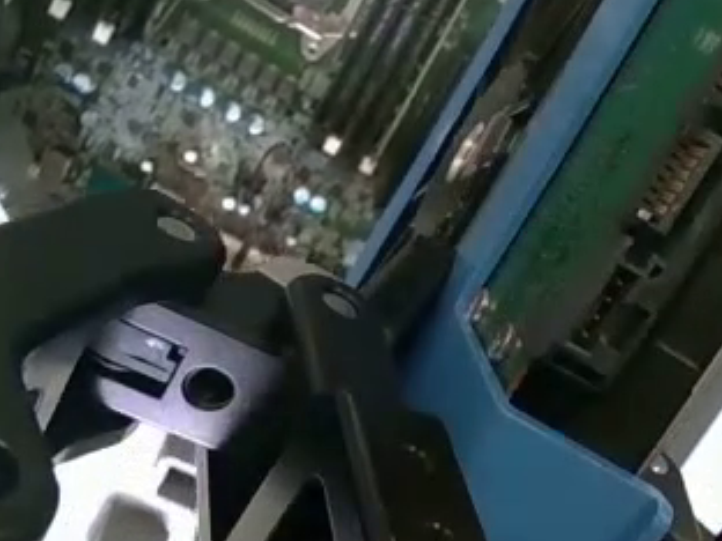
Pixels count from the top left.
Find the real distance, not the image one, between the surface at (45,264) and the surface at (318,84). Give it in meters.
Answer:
0.386 m.
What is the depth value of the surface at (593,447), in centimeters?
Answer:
11.9 cm.
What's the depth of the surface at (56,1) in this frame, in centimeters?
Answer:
44.9 cm.
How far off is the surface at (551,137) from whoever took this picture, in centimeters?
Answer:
14.3 cm.
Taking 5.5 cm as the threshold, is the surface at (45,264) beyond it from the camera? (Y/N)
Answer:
Y.
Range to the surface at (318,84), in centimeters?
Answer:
47.2 cm.
